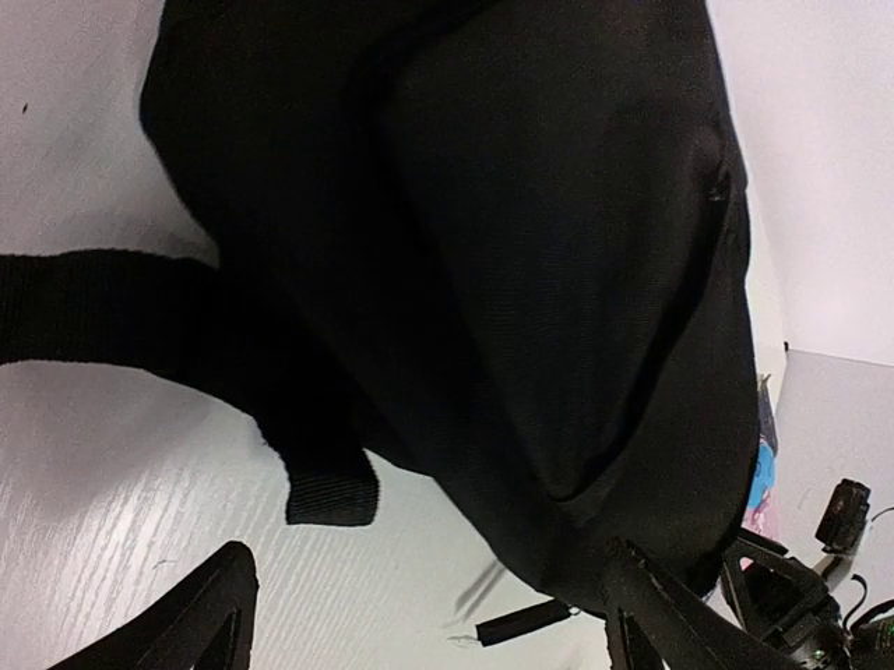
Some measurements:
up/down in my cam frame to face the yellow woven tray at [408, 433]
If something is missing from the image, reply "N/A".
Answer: N/A
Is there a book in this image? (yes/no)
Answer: no
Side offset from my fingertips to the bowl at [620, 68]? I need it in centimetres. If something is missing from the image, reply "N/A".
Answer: N/A
